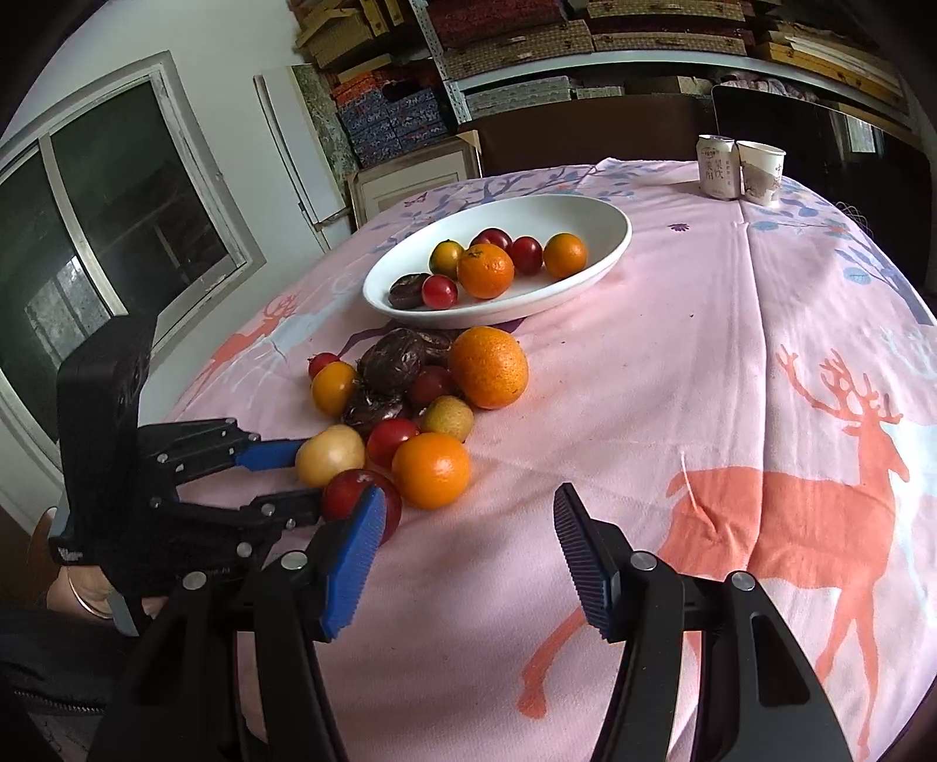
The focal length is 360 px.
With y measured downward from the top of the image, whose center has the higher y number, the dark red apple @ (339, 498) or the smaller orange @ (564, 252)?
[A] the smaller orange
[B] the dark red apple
B
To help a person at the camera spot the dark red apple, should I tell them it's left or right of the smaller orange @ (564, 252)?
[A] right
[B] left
B
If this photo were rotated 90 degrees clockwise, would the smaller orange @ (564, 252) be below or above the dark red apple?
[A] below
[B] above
A
